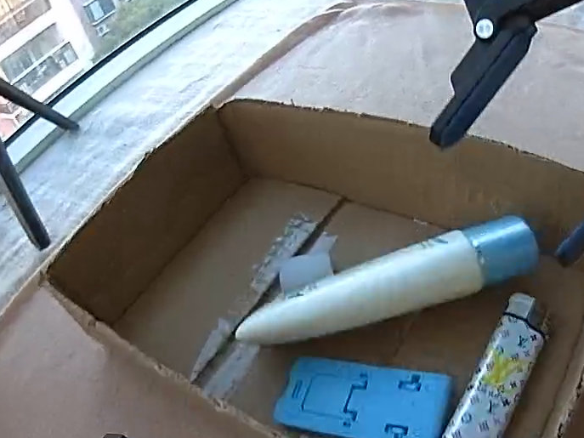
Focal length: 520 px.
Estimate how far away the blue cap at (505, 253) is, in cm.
24.7
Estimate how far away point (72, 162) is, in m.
0.471
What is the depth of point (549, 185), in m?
0.231
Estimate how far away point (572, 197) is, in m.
0.226
